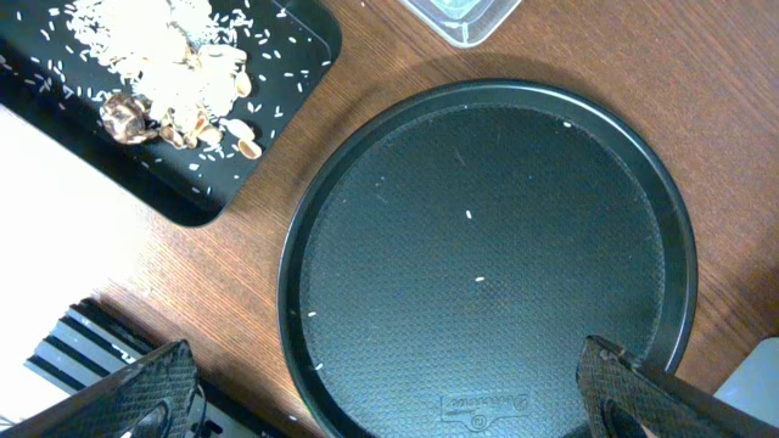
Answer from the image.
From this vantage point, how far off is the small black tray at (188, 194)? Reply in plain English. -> The depth is 31.8 cm.
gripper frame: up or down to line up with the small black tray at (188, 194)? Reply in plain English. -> Move the gripper down.
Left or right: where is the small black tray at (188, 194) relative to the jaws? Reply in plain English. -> Left, judging by the image.
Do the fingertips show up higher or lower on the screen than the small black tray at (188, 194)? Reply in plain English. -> The fingertips are lower in the frame.
